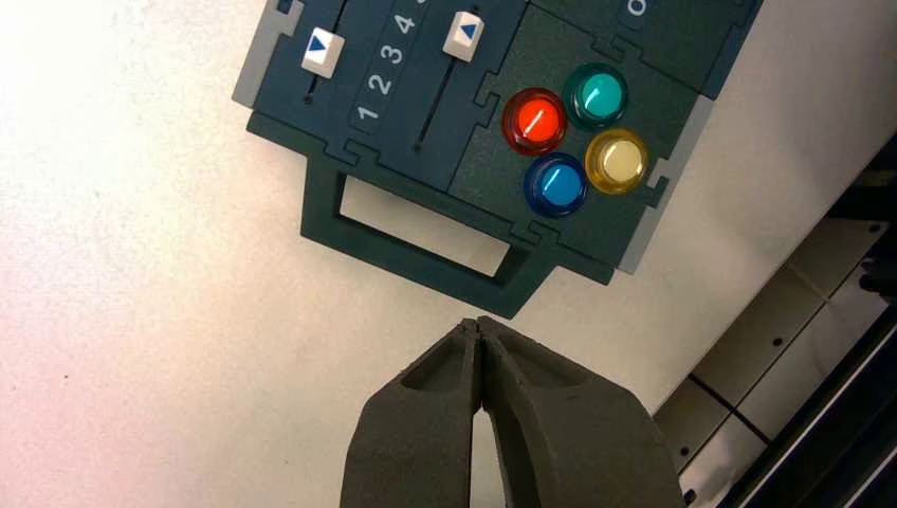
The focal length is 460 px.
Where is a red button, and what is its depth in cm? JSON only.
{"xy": [533, 119], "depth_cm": 22.5}
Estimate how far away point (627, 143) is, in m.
0.233
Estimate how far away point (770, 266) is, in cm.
35.1
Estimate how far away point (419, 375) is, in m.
0.095
